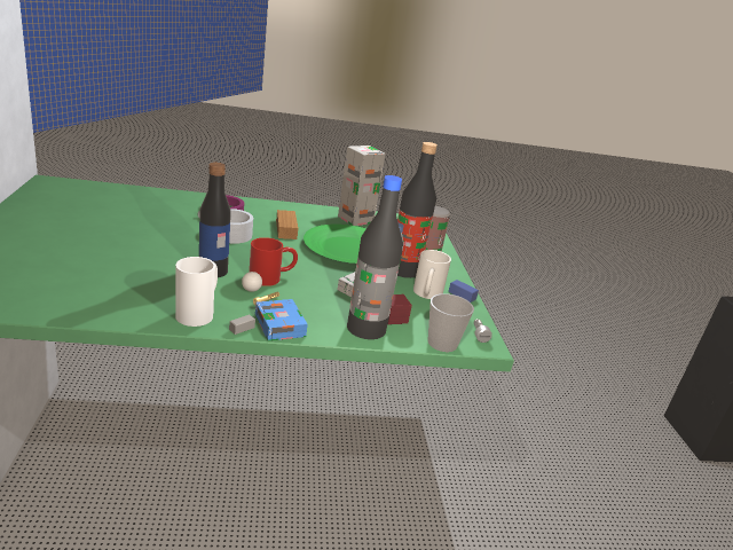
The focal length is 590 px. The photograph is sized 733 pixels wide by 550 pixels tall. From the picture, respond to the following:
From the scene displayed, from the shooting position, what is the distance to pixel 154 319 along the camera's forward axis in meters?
1.057

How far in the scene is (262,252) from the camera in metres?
1.188

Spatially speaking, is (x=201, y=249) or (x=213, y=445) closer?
(x=201, y=249)

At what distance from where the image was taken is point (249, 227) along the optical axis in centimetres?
138.5

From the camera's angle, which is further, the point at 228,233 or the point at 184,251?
the point at 184,251

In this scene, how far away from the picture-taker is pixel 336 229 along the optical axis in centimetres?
150.9

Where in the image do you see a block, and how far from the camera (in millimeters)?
(242, 324), 1053 millimeters

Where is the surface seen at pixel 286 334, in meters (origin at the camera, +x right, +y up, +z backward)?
(-0.142, -0.105, -1.059)

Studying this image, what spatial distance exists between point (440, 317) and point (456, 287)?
0.249m

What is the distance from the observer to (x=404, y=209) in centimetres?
129.3

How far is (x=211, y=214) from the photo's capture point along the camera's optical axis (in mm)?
1157

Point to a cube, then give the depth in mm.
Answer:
(400, 309), 1152 mm

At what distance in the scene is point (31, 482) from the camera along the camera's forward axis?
60.26 inches

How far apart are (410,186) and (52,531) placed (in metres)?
1.174

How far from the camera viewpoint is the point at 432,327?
1094mm

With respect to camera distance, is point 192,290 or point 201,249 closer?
point 192,290

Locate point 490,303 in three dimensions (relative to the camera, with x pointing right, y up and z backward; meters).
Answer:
(0.586, -0.132, -2.803)

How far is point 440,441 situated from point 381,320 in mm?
949

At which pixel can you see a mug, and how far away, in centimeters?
[195,290], 102.3 centimeters

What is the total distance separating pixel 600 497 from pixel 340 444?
0.800 m
